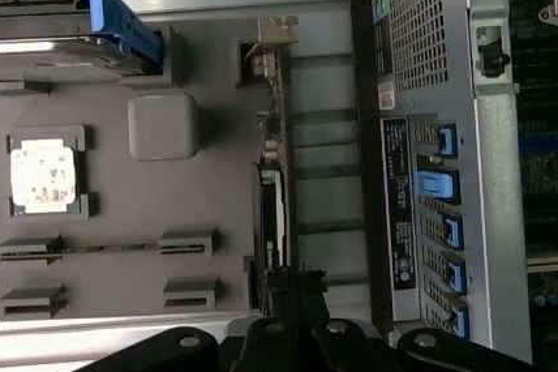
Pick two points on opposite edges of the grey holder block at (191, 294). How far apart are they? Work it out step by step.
Actual size ≈ 3.7 cm
Endpoints: (163, 296), (216, 294)
Apparent size = √((216 − 163)² + (296 − 294)²) = 53 px
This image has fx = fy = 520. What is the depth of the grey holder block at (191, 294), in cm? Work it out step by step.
Depth = focal length × actual size / apparent size = 520 × 3.7 / 53 = 36.3 cm
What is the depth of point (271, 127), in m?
0.297
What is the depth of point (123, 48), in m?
0.239
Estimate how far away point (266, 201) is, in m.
0.291
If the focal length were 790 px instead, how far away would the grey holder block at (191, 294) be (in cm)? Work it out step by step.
Depth = focal length × actual size / apparent size = 790 × 3.7 / 53 = 55.2 cm
